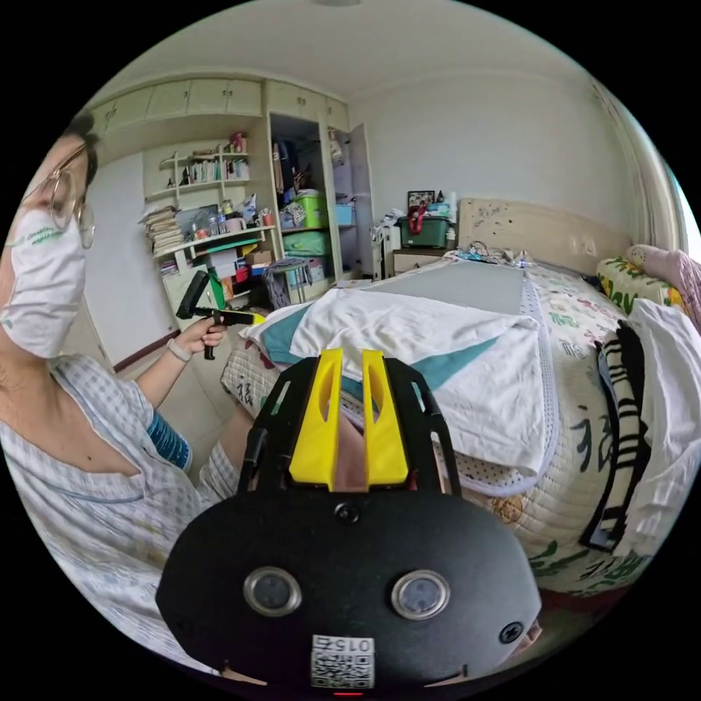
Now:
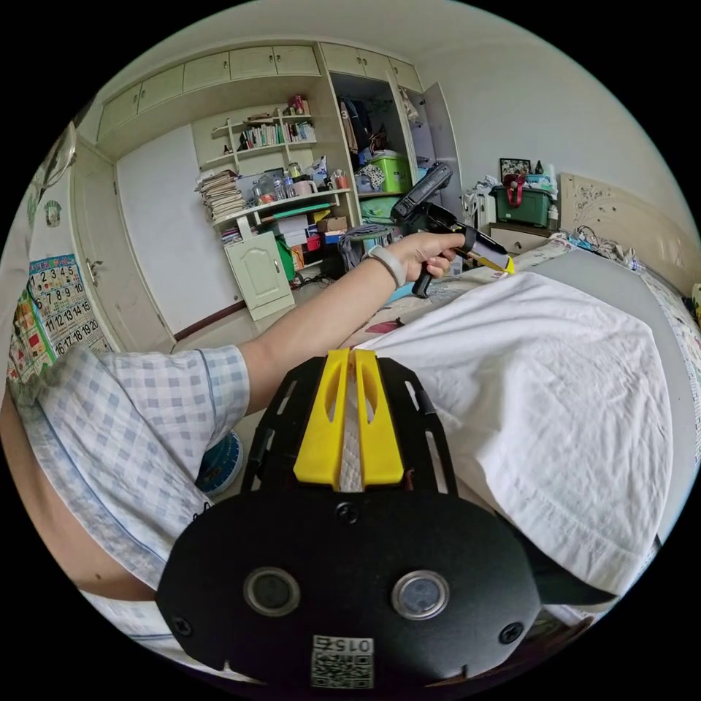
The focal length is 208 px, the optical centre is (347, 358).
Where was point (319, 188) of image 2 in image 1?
[248, 225]
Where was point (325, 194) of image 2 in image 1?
[252, 231]
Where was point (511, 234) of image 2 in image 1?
[411, 257]
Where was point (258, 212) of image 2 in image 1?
[193, 246]
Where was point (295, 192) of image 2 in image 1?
[226, 229]
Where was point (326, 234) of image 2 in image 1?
[253, 266]
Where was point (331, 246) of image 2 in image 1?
[256, 277]
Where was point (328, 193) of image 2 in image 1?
[256, 230]
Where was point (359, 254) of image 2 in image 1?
[282, 284]
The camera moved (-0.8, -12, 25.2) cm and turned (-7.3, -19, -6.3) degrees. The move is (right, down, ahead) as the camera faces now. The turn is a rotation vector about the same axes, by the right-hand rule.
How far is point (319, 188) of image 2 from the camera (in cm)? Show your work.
Same point in image 1: (248, 225)
Lens distortion: too large to triangulate
Depth by eye ≈ 159.4 cm
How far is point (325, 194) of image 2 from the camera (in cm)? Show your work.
Same point in image 1: (252, 231)
Lens distortion: too large to triangulate
Depth by eye ≈ 155.2 cm
